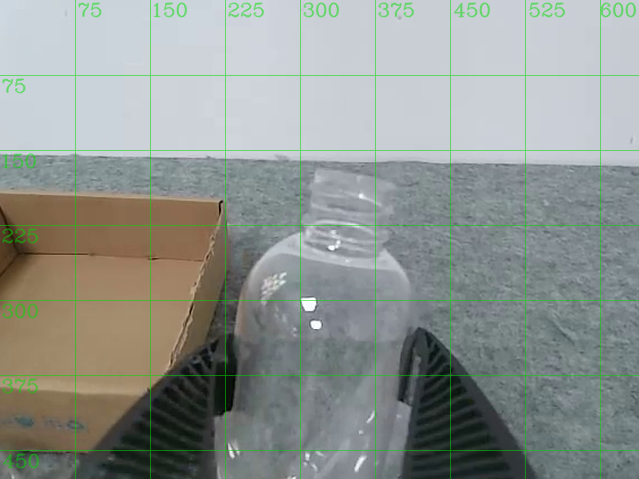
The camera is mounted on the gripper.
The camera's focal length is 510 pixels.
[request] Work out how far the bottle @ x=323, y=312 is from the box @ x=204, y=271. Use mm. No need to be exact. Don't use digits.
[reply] One hundred ninety-four millimetres.
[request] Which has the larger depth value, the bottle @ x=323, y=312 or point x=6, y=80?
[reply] Point x=6, y=80.
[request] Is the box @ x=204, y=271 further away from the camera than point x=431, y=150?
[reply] Nope.
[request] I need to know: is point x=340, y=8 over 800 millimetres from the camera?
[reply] Nope.
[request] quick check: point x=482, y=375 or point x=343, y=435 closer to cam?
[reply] Point x=343, y=435.
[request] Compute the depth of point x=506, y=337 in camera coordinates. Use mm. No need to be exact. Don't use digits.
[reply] Three hundred twenty millimetres.
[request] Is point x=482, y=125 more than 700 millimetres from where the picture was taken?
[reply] Nope.
